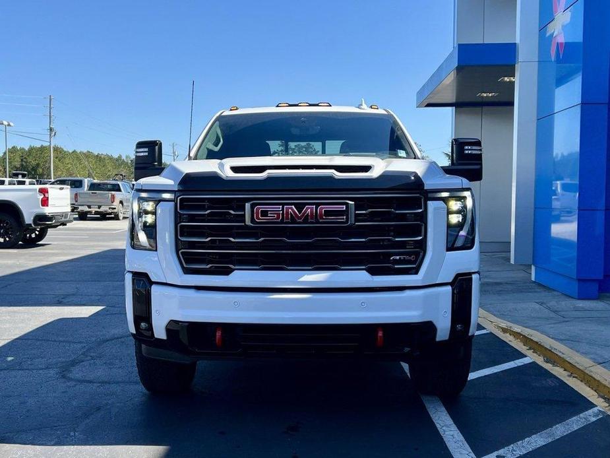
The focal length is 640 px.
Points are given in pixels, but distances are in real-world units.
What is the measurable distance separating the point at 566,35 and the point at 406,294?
7.08 metres

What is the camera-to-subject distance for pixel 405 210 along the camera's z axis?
3773 millimetres

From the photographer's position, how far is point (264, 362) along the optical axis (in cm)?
557

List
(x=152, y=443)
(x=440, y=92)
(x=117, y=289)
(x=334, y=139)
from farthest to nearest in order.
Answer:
(x=440, y=92)
(x=117, y=289)
(x=334, y=139)
(x=152, y=443)

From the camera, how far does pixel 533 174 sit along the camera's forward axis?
12445 millimetres

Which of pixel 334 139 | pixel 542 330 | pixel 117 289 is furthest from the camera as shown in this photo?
pixel 117 289

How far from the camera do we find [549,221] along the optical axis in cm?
960

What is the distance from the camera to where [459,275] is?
149 inches

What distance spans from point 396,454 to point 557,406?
157cm

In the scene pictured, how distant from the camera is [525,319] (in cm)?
735

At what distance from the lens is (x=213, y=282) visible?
146 inches

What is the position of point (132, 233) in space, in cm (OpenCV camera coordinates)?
(-107, 3, 395)

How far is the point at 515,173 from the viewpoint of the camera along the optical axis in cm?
1232

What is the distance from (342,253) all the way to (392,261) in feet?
0.97

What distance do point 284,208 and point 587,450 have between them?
7.45ft

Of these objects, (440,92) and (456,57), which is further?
(440,92)

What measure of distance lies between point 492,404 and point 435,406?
0.44m

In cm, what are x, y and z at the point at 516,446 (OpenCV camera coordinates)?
(125, 129, 378)

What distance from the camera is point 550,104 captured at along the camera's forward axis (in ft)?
31.7

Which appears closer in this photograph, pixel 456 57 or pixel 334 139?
pixel 334 139

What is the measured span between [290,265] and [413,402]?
59.8 inches

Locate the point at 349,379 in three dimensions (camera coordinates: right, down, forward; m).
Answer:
(0.35, 1.20, 5.07)

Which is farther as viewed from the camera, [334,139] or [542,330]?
[542,330]
